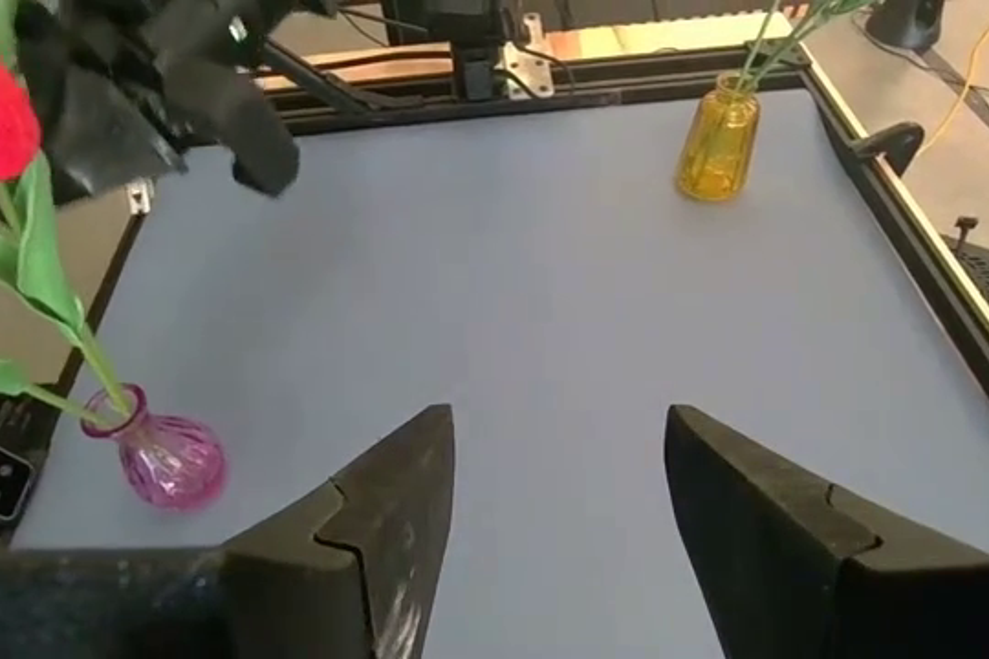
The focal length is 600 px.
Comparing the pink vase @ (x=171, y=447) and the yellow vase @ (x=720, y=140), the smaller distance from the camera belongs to the pink vase.
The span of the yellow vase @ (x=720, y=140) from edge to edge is 60 millimeters.
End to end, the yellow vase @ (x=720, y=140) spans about 115 millimeters.
